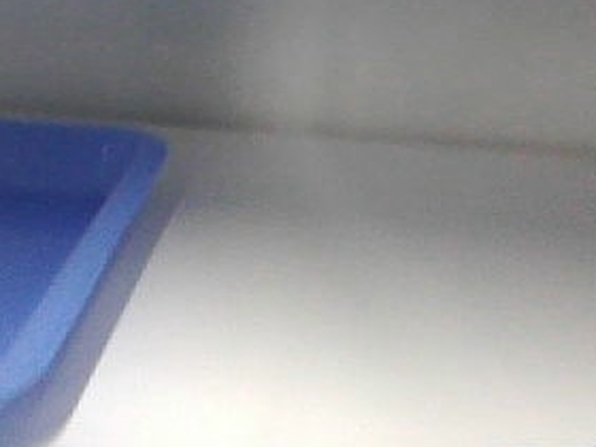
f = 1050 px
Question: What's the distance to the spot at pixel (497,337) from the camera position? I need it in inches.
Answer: 15.5

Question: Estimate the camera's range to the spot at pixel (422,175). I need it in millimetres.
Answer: 544

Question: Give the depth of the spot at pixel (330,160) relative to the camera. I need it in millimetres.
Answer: 560

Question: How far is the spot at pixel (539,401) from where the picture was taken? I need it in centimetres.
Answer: 35.5

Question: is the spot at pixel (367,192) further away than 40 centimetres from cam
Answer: yes

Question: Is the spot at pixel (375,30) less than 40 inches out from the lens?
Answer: yes

